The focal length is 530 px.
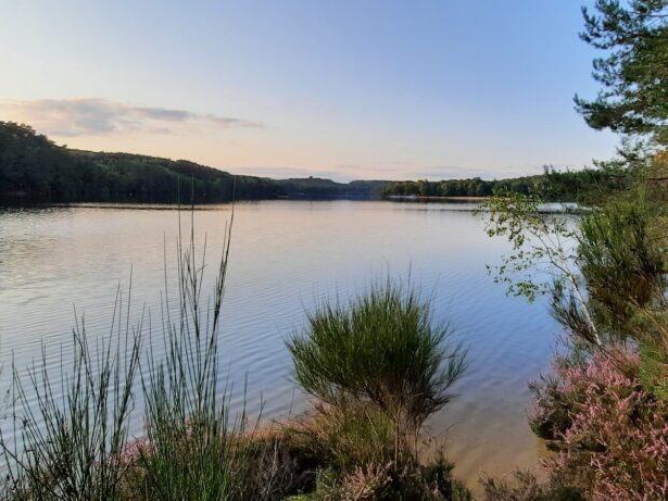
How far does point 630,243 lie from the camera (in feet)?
16.6

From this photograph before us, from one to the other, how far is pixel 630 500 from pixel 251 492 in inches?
100

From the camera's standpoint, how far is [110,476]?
2210mm

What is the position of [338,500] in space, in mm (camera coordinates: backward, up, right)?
(-3588, -1689, 44)

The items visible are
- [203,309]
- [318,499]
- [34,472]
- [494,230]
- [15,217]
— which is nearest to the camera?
[34,472]

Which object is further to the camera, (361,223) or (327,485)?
(361,223)

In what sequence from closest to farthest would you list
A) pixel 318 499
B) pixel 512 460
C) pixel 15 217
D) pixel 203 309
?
pixel 318 499
pixel 512 460
pixel 203 309
pixel 15 217

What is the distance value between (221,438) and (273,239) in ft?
85.5

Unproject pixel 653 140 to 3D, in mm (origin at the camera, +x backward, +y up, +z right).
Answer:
(-12070, 2690, 7830)

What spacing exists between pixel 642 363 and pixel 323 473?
2612 mm

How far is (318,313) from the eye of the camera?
5295mm

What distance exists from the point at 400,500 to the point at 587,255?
3441 millimetres

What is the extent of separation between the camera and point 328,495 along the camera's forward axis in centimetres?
364

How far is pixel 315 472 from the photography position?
4.44 meters

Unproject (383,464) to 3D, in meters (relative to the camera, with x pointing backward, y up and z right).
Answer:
(-3.97, -1.62, 0.39)

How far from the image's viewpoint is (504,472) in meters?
4.78

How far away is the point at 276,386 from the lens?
25.0 ft

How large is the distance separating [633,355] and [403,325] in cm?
217

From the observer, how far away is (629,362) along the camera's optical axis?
4.41 meters

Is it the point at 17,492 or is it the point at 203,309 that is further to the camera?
the point at 203,309

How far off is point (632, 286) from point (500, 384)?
9.07 ft

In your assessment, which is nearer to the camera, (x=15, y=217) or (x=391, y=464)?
(x=391, y=464)

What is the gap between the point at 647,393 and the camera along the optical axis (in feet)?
12.3
